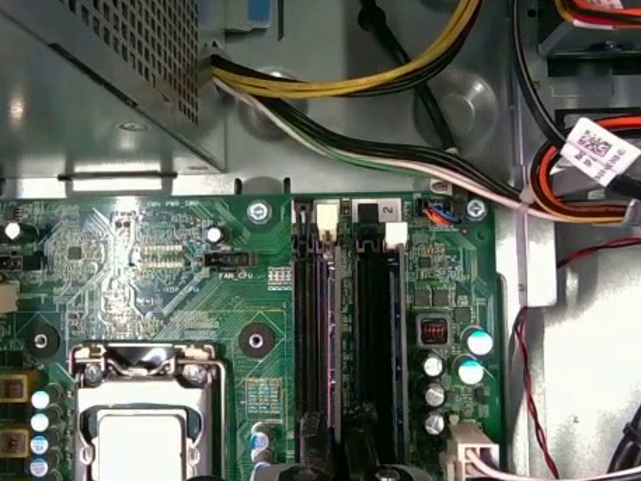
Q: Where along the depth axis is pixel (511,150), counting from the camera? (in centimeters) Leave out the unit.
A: 19.7
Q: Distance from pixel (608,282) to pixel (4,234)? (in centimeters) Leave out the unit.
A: 21.3
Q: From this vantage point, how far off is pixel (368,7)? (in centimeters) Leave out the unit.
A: 20.0
